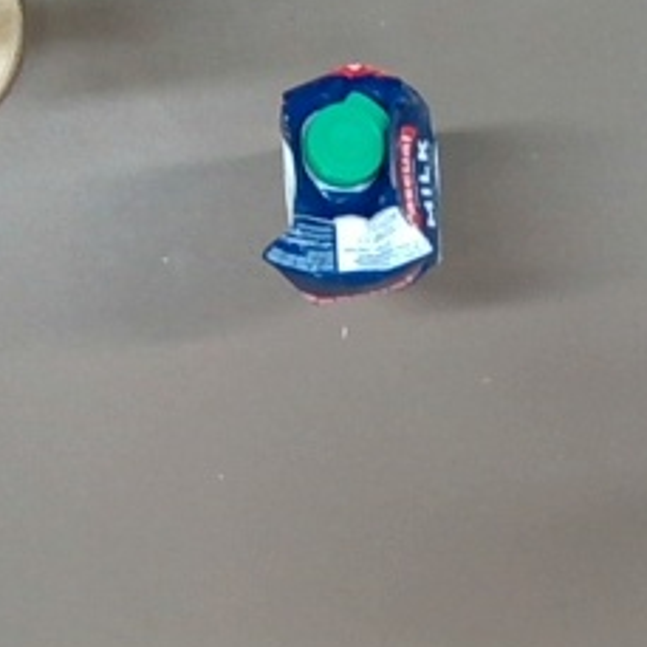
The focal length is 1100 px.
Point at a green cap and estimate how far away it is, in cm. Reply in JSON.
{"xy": [343, 134], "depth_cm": 41.8}
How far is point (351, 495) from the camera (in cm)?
64.3
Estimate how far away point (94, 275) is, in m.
0.621
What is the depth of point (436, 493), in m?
0.642
